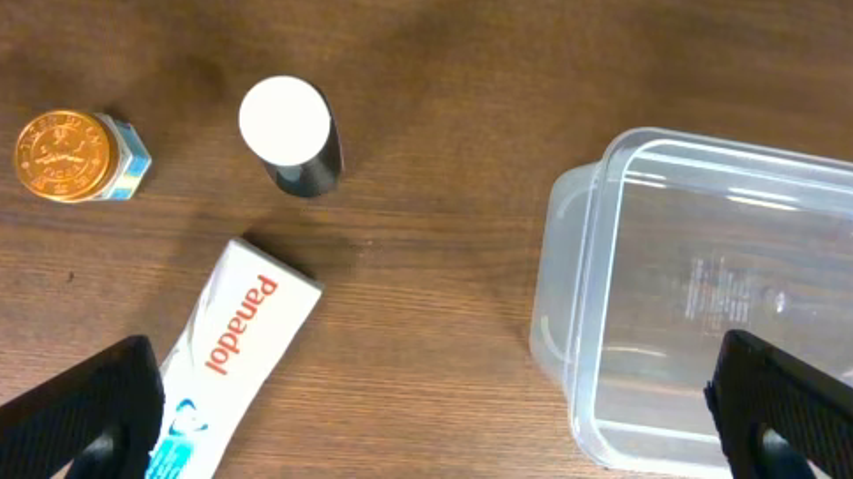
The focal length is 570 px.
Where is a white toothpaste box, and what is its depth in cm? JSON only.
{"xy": [229, 356], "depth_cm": 26.1}
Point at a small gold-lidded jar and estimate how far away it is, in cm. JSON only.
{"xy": [78, 157], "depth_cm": 24.0}
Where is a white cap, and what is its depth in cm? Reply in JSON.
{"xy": [288, 138], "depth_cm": 19.7}
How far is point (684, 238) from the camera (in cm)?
33.1
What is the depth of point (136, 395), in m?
0.088
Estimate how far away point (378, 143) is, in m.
0.310
